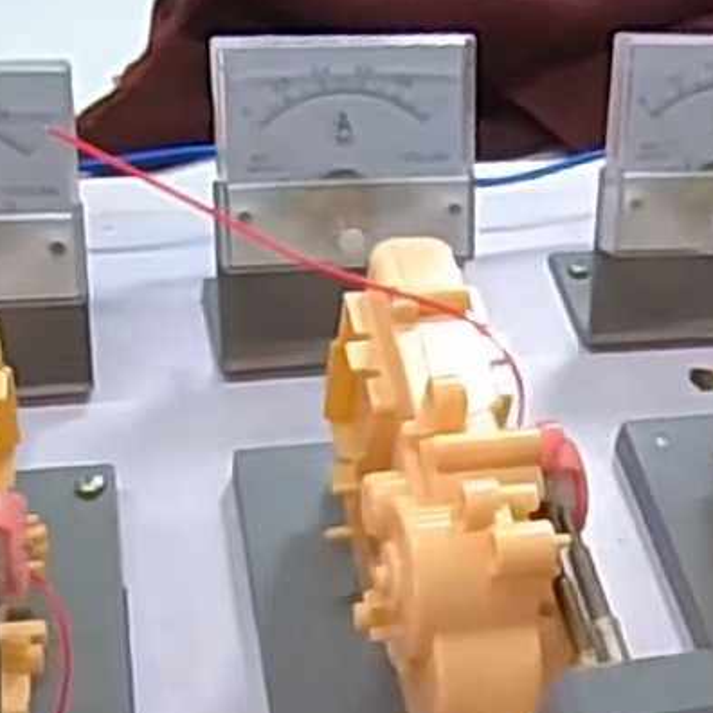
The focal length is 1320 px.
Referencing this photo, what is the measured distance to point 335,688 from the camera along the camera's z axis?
0.896 feet

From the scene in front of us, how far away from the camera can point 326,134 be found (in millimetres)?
327

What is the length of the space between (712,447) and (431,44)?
122 millimetres

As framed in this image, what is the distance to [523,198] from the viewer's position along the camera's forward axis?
16.14 inches

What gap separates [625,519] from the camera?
1.063 ft

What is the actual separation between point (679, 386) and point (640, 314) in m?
0.023

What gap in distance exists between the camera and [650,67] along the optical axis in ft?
1.116

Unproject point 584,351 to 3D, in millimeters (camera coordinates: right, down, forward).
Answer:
(64, -1, 369)

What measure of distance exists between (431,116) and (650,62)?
5.9 cm

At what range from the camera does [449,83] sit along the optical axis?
331 mm

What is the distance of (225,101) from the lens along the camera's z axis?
318 millimetres

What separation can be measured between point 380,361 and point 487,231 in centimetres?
15.0

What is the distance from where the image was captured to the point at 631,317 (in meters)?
0.365

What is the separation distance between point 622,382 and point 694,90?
0.260 ft

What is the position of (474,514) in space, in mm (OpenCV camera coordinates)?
(20, 26, 220)

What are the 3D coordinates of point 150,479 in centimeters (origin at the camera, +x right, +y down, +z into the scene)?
(-4.9, 3.0, 31.7)

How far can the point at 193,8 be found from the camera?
0.532 metres

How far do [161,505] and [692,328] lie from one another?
156 millimetres
